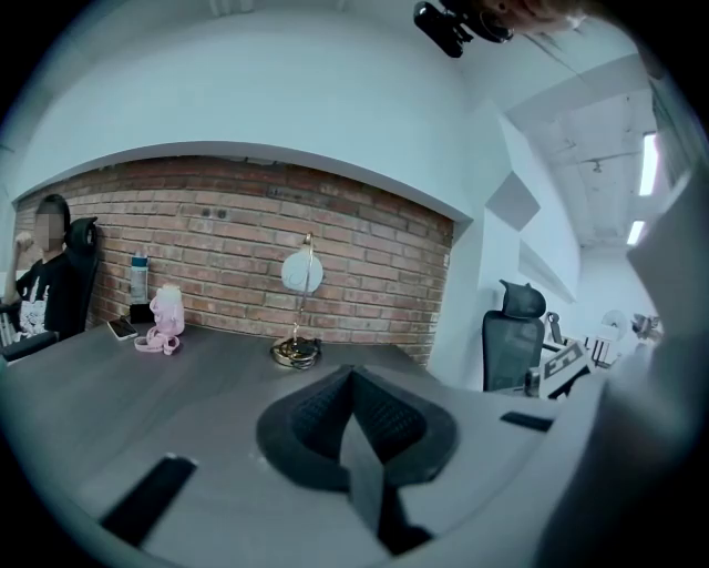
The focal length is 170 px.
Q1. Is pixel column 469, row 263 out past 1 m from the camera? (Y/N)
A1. N

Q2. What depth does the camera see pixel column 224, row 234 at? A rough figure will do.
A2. About 0.52 m

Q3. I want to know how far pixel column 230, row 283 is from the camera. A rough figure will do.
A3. About 0.54 m

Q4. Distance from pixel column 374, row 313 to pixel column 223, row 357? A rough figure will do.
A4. About 0.58 m

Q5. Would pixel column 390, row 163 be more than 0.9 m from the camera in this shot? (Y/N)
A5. N

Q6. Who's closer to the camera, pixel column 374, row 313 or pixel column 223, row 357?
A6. Pixel column 223, row 357

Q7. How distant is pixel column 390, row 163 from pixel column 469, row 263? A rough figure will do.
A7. About 0.56 m

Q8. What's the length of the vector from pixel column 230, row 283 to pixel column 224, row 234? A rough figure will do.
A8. About 0.18 m

